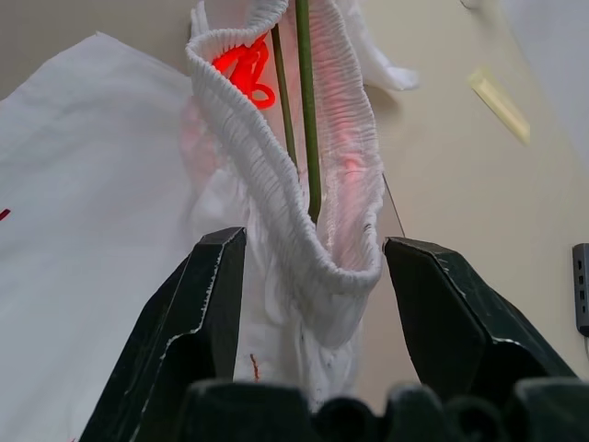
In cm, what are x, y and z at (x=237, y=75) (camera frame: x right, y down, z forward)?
(-1.8, -5.1, 12.8)

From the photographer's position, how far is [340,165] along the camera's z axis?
0.137 m

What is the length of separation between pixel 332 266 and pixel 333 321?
0.053ft

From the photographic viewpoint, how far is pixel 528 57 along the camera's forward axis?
0.604 meters

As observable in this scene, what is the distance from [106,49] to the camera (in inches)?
10.32

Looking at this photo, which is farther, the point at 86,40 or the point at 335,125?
the point at 86,40

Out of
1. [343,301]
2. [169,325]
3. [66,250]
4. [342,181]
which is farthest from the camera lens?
[66,250]

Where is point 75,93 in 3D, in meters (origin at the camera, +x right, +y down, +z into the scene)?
(-0.144, -0.085, 0.242)

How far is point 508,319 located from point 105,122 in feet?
0.847

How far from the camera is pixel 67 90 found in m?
0.240

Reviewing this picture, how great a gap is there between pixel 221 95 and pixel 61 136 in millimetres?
168

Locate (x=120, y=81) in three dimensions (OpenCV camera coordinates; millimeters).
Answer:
(-122, -99, 258)

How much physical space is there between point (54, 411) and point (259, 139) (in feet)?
0.552

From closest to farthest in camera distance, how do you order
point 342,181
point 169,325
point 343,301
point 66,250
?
1. point 169,325
2. point 343,301
3. point 342,181
4. point 66,250

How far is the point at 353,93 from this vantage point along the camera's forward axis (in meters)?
0.145

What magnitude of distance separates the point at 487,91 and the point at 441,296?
59.1 centimetres

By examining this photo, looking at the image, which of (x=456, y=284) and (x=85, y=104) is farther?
(x=85, y=104)

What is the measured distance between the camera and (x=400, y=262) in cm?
8.8

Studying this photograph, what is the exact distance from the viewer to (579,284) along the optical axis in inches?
16.91

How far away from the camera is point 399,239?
90 mm

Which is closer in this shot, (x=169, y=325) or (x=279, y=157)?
(x=169, y=325)

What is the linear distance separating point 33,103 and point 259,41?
0.179 metres

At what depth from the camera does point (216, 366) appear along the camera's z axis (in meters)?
0.063
